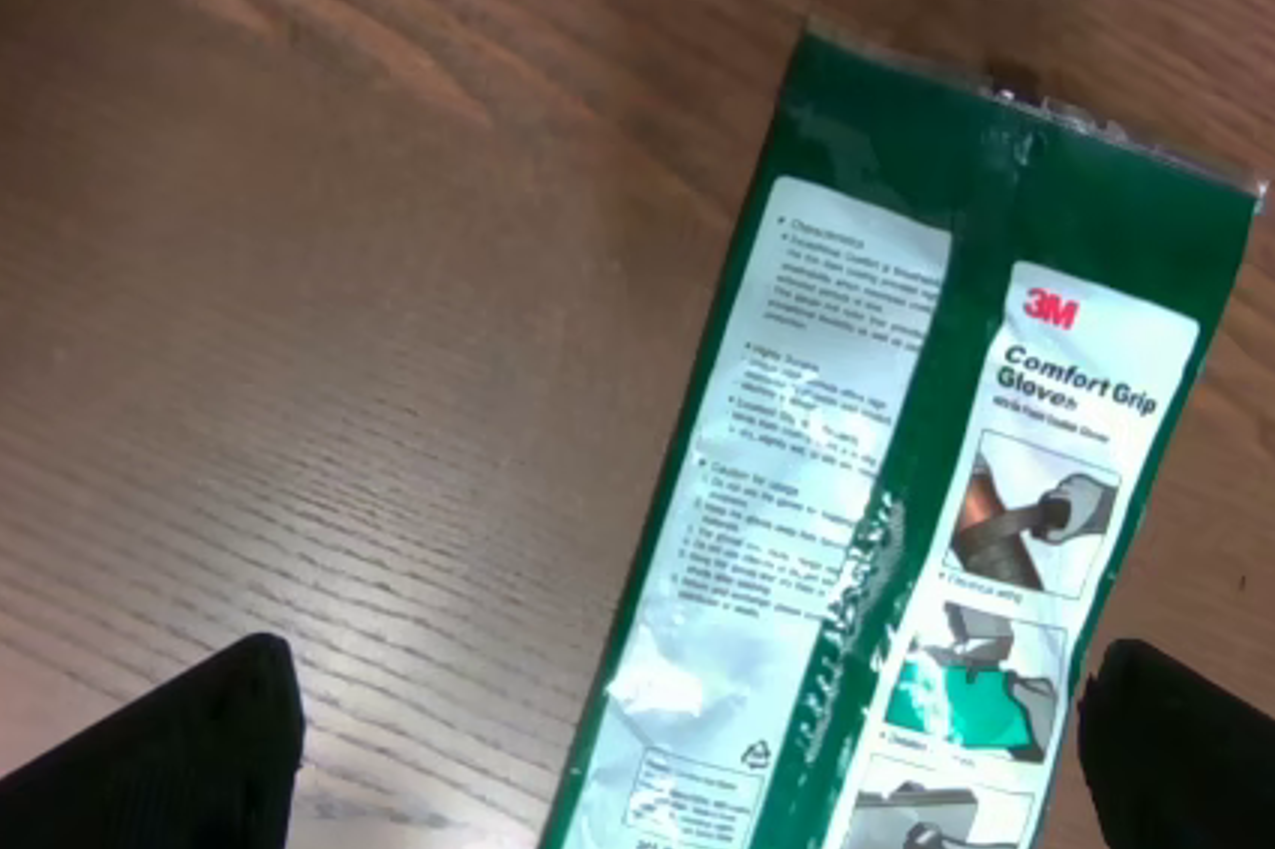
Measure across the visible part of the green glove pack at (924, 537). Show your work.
Physical size ≈ 13.3 cm
Edges: (666, 456), (1104, 594)
Size in pixels = √((1104 - 666)² + (594 - 456)²) = 459 px
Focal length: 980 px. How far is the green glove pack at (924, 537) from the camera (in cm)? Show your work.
Depth = focal length · physical size / size in pixels = 980 · 13.3 / 459 = 28.4 cm
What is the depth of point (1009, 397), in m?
0.264
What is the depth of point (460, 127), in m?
0.261
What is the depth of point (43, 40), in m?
0.249
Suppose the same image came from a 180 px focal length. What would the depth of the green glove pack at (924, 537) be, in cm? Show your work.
Depth = focal length · physical size / size in pixels = 180 · 13.3 / 459 = 5.2 cm
